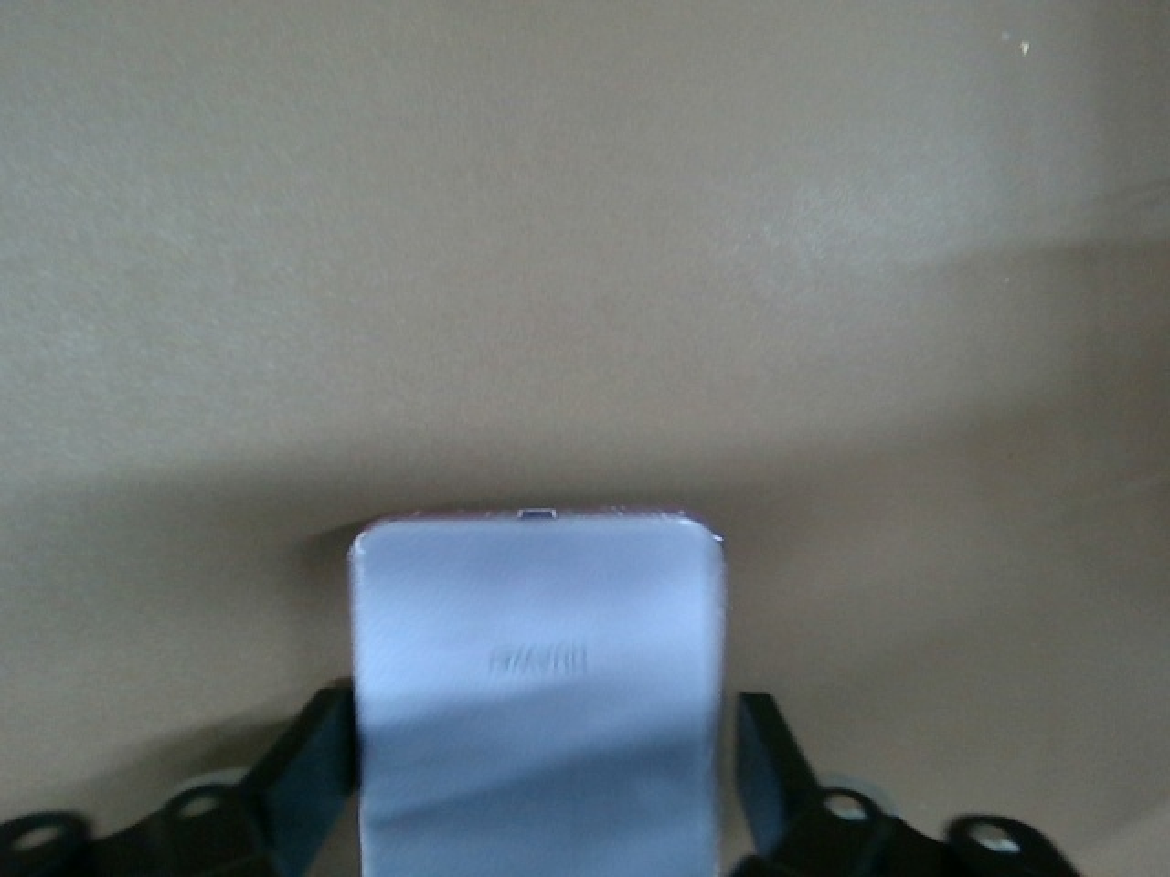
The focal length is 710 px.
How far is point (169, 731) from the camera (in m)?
0.142
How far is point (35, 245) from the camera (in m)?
0.132
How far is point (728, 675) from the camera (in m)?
0.189
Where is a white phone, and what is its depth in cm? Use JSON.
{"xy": [538, 649], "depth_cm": 13.2}
